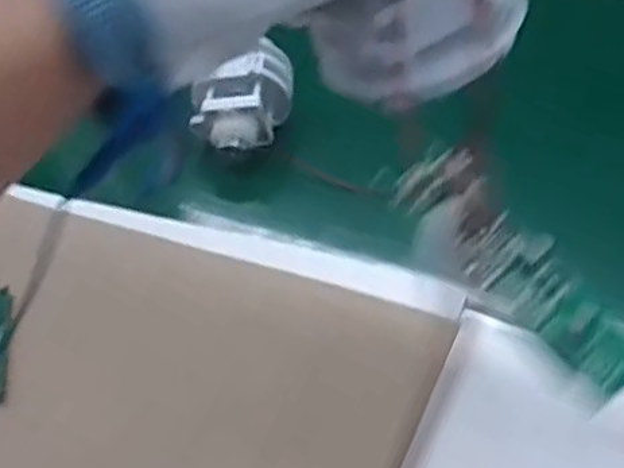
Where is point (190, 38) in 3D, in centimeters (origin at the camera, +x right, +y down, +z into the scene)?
(-3.0, -4.8, 19.7)

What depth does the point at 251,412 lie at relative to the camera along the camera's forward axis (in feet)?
1.635

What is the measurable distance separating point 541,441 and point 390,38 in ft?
0.825

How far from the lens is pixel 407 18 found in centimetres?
24.9

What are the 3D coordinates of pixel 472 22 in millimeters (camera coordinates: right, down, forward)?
(50, -66, 257)

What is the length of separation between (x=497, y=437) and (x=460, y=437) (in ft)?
0.063

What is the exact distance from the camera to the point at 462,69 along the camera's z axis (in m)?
0.267

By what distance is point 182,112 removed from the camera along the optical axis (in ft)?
1.842

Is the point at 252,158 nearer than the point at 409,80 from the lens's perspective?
No

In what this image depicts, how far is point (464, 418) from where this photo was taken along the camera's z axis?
0.425m

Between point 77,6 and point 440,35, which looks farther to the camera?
point 440,35

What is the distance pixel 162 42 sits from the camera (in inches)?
7.56

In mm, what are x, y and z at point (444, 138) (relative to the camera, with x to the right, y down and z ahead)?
(116, -85, 725)

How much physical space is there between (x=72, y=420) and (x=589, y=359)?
1.085 feet

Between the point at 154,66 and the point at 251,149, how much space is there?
369mm

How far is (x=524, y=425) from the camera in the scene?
422 millimetres

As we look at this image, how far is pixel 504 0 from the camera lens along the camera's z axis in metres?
0.254

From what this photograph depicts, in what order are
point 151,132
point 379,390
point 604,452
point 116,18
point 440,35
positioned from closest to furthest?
point 116,18 < point 151,132 < point 440,35 < point 604,452 < point 379,390

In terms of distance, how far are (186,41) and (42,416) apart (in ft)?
1.007

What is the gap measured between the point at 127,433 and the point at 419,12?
31.5cm

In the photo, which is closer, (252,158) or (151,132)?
(151,132)

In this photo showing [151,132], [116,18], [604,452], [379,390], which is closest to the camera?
[116,18]

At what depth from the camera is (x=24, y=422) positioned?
434mm
